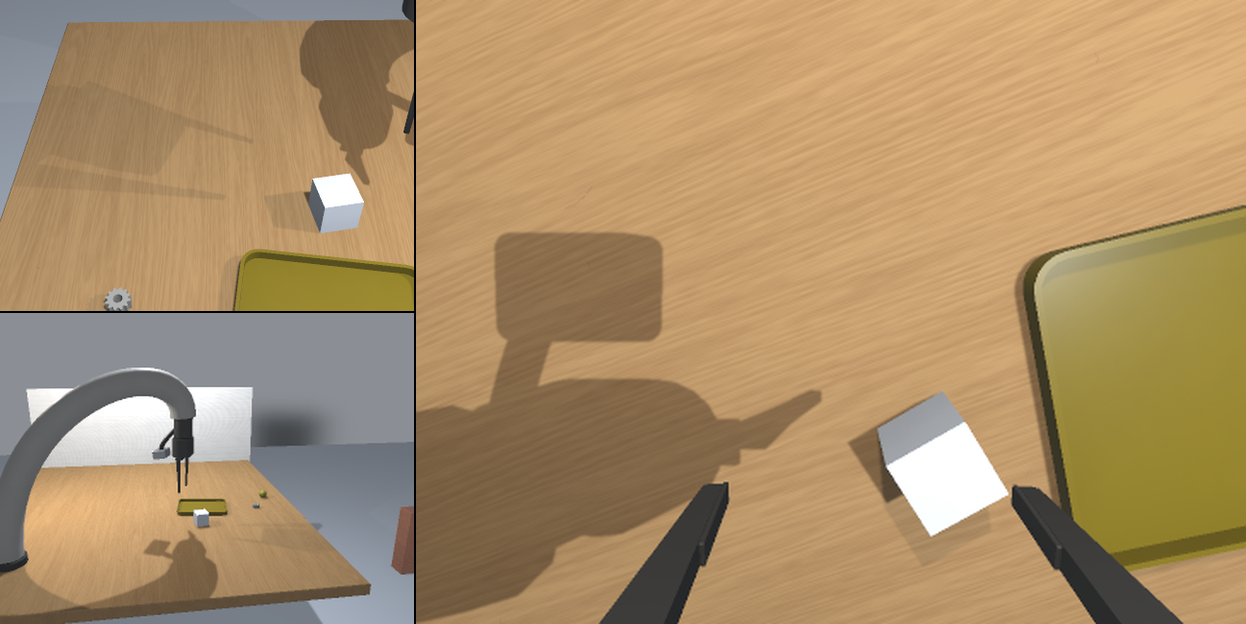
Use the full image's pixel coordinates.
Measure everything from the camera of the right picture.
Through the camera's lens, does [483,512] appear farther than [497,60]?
Yes

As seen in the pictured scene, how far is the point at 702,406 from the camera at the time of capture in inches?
9.19

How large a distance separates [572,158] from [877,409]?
0.198 metres

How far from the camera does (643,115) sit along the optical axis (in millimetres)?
210

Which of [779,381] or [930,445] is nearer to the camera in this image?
[930,445]

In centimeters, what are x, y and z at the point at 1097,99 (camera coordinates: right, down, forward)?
(12.6, -10.0, 20.9)

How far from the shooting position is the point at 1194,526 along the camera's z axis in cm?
24.0

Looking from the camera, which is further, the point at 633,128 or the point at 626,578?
the point at 626,578

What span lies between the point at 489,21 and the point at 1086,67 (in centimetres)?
27.9

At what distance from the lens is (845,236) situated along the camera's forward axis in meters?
0.219

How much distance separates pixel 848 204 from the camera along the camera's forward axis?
21.7cm

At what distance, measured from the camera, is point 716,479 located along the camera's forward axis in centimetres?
24.0

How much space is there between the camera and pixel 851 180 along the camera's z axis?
8.46 inches

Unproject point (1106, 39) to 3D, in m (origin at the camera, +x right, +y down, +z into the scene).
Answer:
(0.127, -0.125, 0.205)

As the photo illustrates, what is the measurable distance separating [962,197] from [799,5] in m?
0.116

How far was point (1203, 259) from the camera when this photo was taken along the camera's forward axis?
218mm

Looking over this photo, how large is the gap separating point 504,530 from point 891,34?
0.330m
